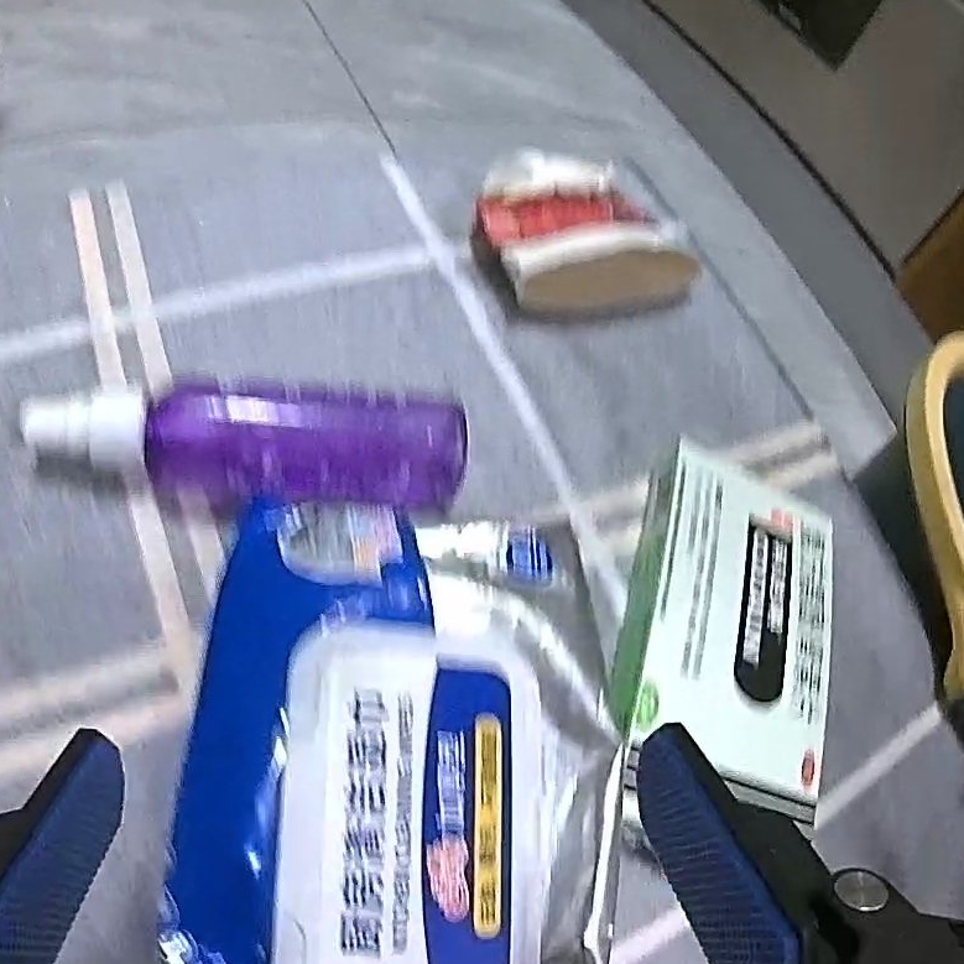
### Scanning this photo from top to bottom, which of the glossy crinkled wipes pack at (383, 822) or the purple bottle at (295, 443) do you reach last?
The glossy crinkled wipes pack

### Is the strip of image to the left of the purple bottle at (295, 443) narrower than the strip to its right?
Yes

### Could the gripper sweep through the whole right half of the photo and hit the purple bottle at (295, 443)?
No

